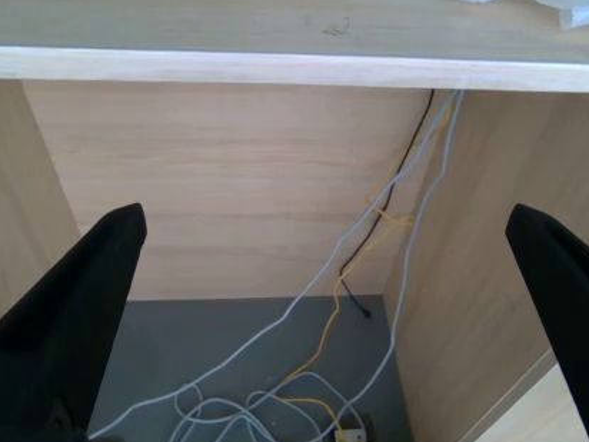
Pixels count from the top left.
- Identify the one closer to the camera: point (469, 156) or point (186, 416).
(A) point (186, 416)
(B) point (469, 156)
- B
- Estimate the camera's range to point (545, 361).
(A) 66.9 cm
(B) 38.0 cm
(C) 117.7 cm
(D) 21.6 cm
- A
- What's the as-the-crow-flies distance from point (386, 112) to point (469, 156)?
(A) 19.2 cm
(B) 37.1 cm
- A
- From this vantage point, how far off is point (449, 425)?
(A) 97.7 cm
(B) 43.1 cm
(C) 28.6 cm
(D) 64.9 cm
- A
- what depth is point (396, 125) at
(A) 99.4 cm
(B) 189.8 cm
(C) 52.1 cm
- A
- Is the camera more than 63 cm away from point (386, 193)?
(A) Yes
(B) No
- A
- What is the depth value of point (386, 112)?
(A) 194.9 cm
(B) 48.2 cm
(C) 392.0 cm
(D) 97.0 cm
- D
- Give the 3D distance separating point (186, 416) and point (545, 361).
(A) 42.3 cm
(B) 85.8 cm
- B
